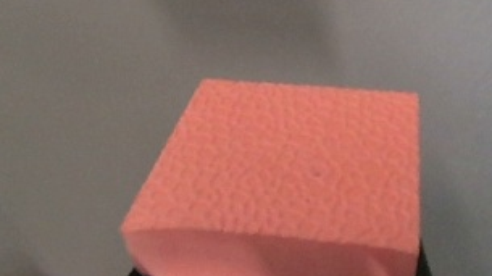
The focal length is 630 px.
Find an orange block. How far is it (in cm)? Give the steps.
Pixel: (275, 217)
Opposite edges: (131, 254), (416, 254)
Apparent size = 416 − 131 = 285 px
Real size ≈ 5.6 cm
Depth = focal length × real size ÷ apparent size = 630 × 5.6 ÷ 285 = 12.4 cm
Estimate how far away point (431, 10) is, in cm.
27.6
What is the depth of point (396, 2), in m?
0.28
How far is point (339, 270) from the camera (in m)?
0.12
